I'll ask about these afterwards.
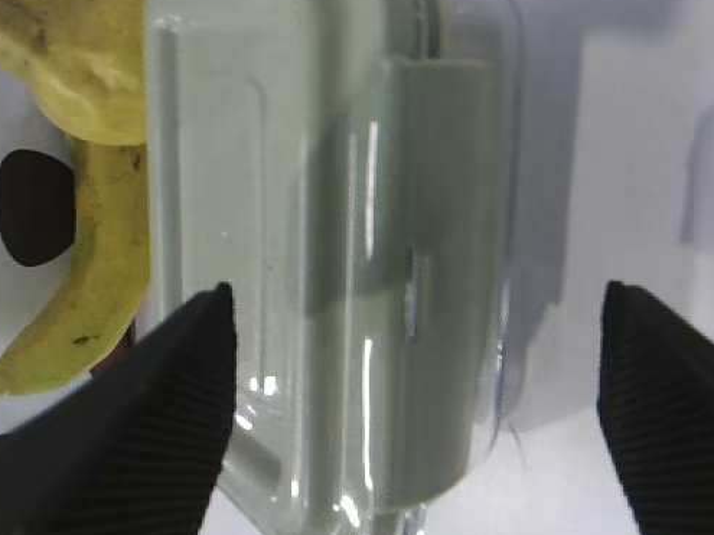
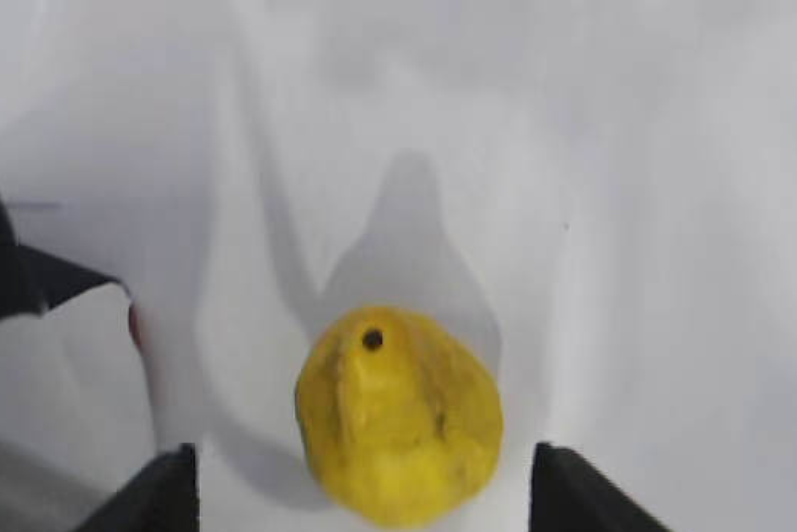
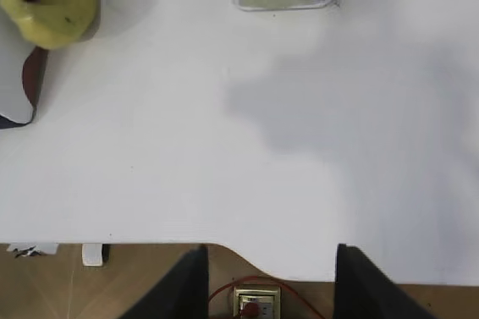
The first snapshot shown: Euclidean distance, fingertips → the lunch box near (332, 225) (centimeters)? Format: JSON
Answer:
{"value_cm": 2.5}
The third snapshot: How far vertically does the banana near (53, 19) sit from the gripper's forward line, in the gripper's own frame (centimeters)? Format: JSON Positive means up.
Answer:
{"up_cm": 5.9}
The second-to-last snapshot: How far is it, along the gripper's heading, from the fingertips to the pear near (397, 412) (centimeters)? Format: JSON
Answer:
{"value_cm": 8.5}
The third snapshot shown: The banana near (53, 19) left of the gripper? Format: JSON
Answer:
{"value": true}
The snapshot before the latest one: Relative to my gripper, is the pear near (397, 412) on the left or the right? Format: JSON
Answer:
{"value": "right"}
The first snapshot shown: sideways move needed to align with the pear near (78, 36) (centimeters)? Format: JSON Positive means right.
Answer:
{"right_cm": -11.2}
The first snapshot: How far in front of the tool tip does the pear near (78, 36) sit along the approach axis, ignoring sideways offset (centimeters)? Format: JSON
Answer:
{"value_cm": 14.8}
